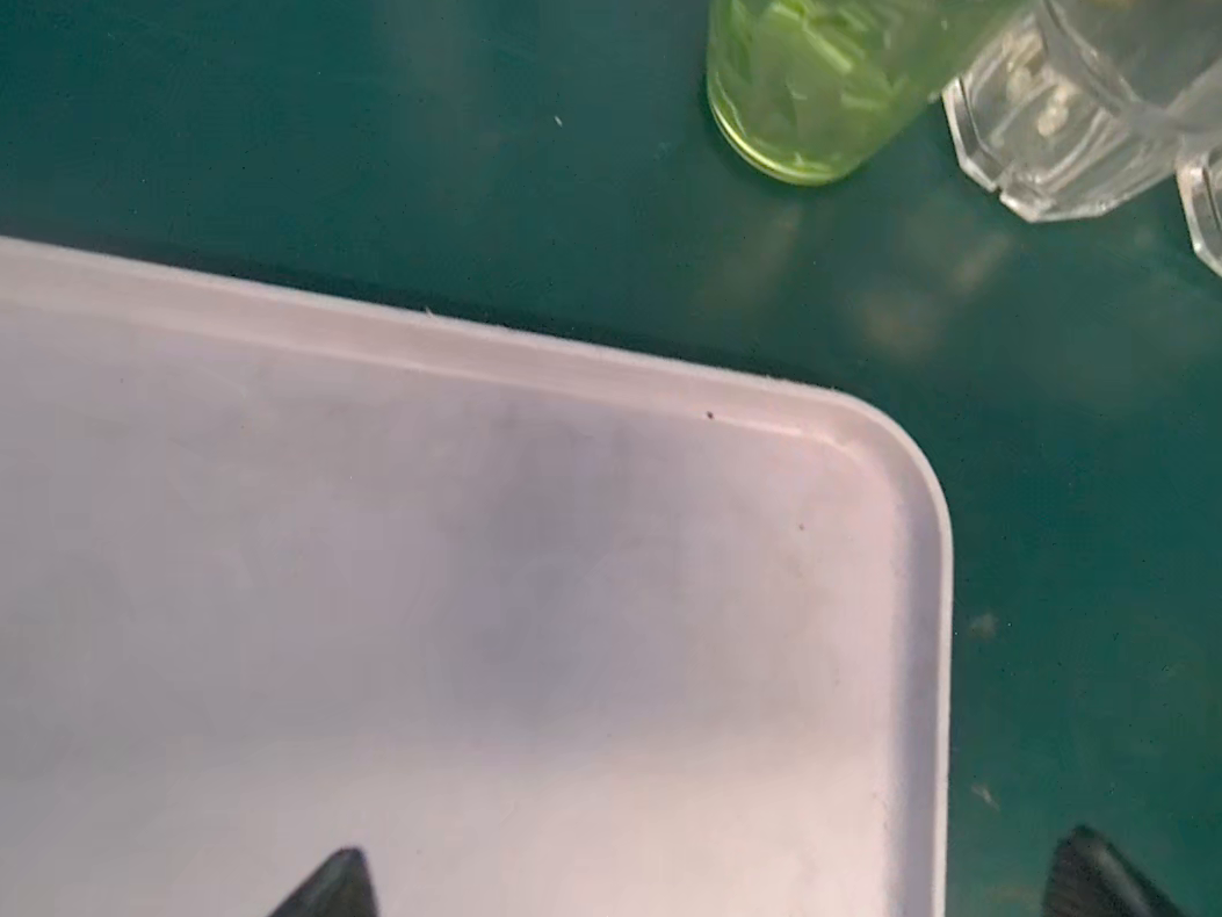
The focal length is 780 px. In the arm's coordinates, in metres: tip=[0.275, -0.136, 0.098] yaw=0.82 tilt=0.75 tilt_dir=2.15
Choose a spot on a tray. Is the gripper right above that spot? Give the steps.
Tray: at (123, 584)
Spot straight below the gripper: (616, 769)
Error right in the image ≈ -0.104 m
Error up in the image ≈ 0.037 m
Image right, in the arm's axes = (cos(yaw), sin(yaw)) = (cos(0.82), sin(0.82)) = (0.682, 0.731)
Image up, in the arm's axes = (-sin(yaw), cos(yaw)) = (-0.731, 0.682)
Move = error right · image right + error up · image up = -0.104 · (0.682, 0.731) + 0.037 · (-0.731, 0.682) = (-0.098, -0.051) m
New position = tip + move = (0.275, -0.136) + (-0.098, -0.051) = (0.177, -0.187) m
Length of the move = √((-0.098)² + (-0.051)²) = 0.110 m
Lined up (within 0.02 m)? 0.110 ≥ 0.02, so no
